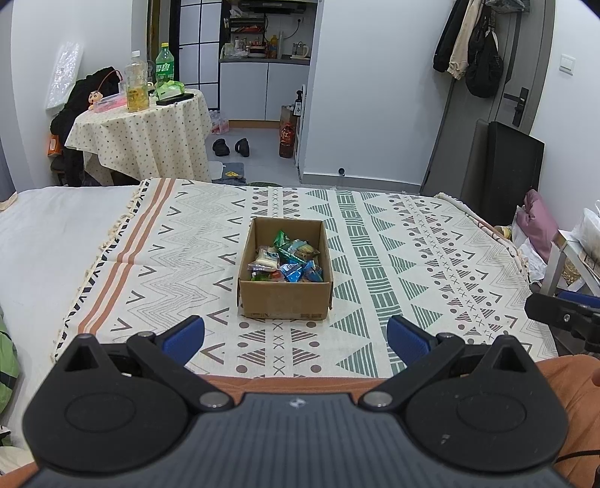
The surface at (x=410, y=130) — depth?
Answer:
about 166.0 centimetres
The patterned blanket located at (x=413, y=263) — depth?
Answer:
about 65.9 centimetres
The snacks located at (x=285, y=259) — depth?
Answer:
about 56.4 centimetres
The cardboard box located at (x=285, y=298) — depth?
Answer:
about 45.6 centimetres
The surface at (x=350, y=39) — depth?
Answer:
about 125.8 centimetres
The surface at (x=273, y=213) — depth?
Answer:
about 78.6 centimetres
